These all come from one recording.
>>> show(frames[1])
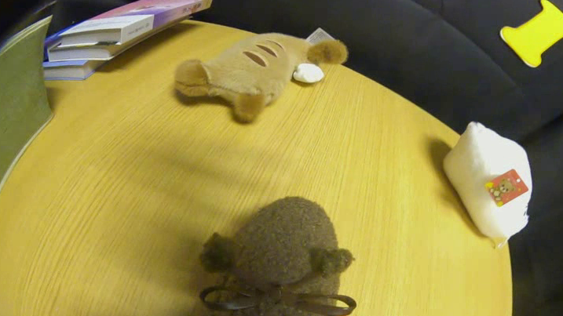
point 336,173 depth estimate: 26.4 cm
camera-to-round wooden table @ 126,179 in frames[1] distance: 19.7 cm
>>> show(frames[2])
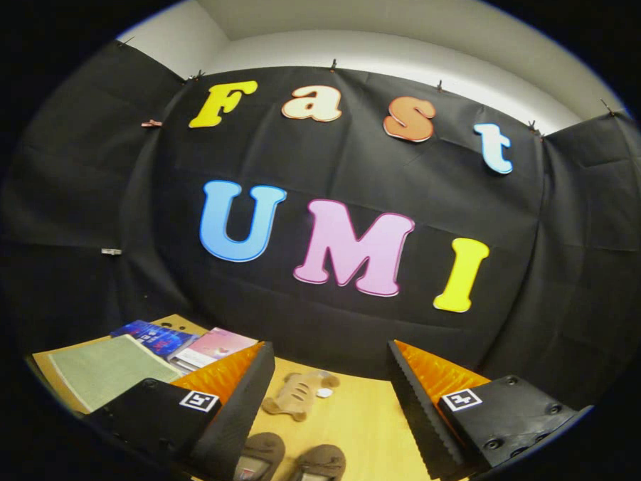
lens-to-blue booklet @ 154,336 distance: 54.2 cm
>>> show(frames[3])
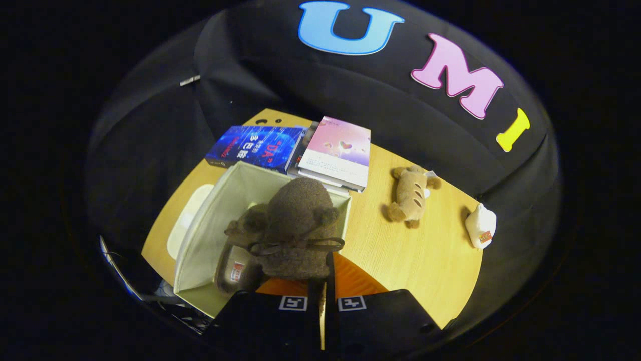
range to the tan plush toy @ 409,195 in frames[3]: 40.4 cm
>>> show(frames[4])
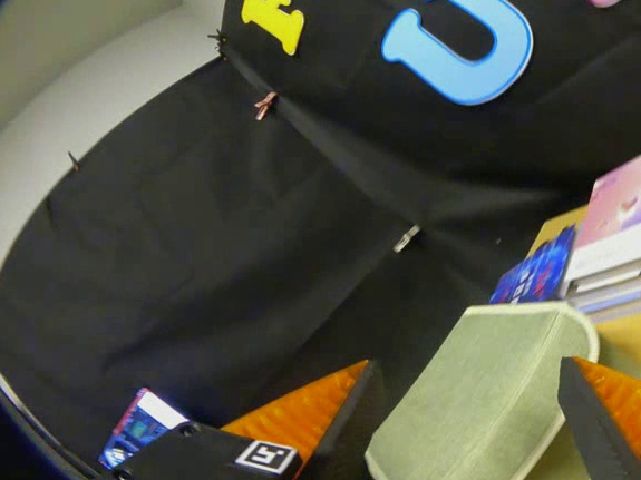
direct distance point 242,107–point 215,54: 42.3 cm
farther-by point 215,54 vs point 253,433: 131.6 cm
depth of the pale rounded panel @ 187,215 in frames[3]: 34.5 cm
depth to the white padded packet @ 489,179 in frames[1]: 24.8 cm
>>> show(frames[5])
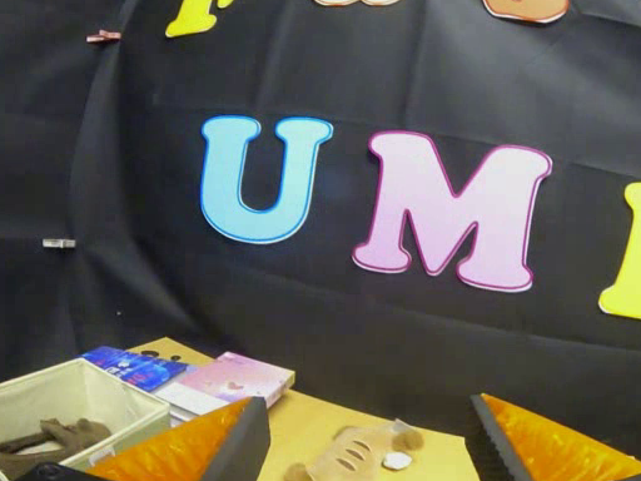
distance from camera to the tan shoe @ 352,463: 50.8 cm
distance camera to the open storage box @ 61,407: 50.3 cm
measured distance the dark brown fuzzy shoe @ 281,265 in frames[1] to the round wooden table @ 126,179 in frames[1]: 16.2 cm
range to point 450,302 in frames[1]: 18.9 cm
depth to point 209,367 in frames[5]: 71.9 cm
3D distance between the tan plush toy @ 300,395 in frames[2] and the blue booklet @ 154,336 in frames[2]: 49.7 cm
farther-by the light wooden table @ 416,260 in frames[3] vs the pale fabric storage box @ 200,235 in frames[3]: 16.0 cm
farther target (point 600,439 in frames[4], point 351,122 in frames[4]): point 351,122 in frames[4]
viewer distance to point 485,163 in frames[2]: 70.5 cm
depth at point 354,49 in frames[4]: 85.2 cm
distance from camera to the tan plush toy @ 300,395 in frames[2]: 44.8 cm
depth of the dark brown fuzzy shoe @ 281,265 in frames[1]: 12.0 cm
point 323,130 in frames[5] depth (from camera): 86.0 cm
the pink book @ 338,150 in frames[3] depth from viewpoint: 39.6 cm
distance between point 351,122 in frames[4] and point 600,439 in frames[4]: 115.6 cm
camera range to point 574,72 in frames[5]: 64.3 cm
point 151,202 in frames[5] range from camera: 109.1 cm
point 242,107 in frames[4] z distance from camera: 131.0 cm
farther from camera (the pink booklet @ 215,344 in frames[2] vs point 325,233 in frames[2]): point 325,233 in frames[2]
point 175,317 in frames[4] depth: 101.1 cm
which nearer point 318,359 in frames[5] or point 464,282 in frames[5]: point 464,282 in frames[5]
